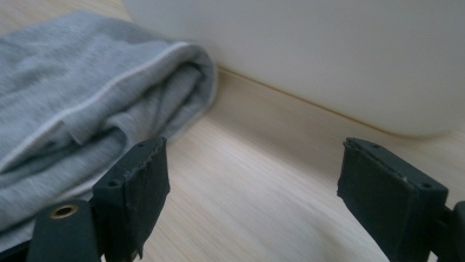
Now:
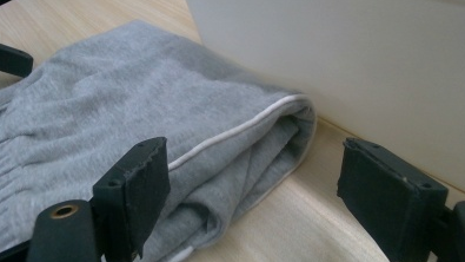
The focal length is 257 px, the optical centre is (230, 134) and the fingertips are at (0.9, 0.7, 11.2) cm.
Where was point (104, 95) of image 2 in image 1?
[45, 68]
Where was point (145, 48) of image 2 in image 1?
[83, 30]
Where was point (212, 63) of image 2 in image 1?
[137, 33]
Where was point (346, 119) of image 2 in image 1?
[244, 67]
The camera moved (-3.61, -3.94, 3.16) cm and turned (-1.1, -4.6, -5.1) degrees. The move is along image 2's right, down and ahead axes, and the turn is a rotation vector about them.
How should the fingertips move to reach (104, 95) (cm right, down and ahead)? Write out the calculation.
Match in image 1: (45, 68)
Lens distortion: small
With the camera's turn undone = (45, 68) rotated by (1.1, 4.6, 5.1) degrees = (80, 52)
Parallax in y = 52 - 95 = -43 px
Pixels from centre = 52 - 134 = -82 px
Depth = (focal length * move down - pixels from centre * move ahead) / parallax = (257 * (-3.94) - (-82) * 3.16) / (-43) = (-1012.58 - (-259.12)) / (-43) = -753.46 / (-43) = 17.5 cm
Right of the camera = (x - centre x) * depth / focal length = (104 - 230) * 17.5 / 257 = -8.6 cm
Down from the camera = (y - centre y) * depth / focal length = (95 - 134) * 17.5 / 257 = -2.7 cm
Offset = (right, down, depth) - fingertips = (-8.6, -2.7, 17.5) - (0.9, 0.7, 11.2) = (-9.5, -3.4, 6.3) cm
Between the fingers? no
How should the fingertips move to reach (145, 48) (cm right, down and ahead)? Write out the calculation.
Match in image 1: (83, 30)
Lens distortion: small
With the camera's turn undone = (83, 30) rotated by (1.1, 4.6, 5.1) degrees = (118, 17)
Parallax in y = 17 - 48 = -31 px
Pixels from centre = 17 - 134 = -117 px
Depth = (focal length * move down - pixels from centre * move ahead) / parallax = (257 * (-3.94) - (-117) * 3.16) / (-31) = (-1012.58 - (-369.72)) / (-31) = -642.86 / (-31) = 20.7 cm
Right of the camera = (x - centre x) * depth / focal length = (145 - 230) * 20.7 / 257 = -6.8 cm
Down from the camera = (y - centre y) * depth / focal length = (48 - 134) * 20.7 / 257 = -6.9 cm
Offset = (right, down, depth) - fingertips = (-6.8, -6.9, 20.7) - (0.9, 0.7, 11.2) = (-7.7, -7.6, 9.5) cm
Between the fingers? no
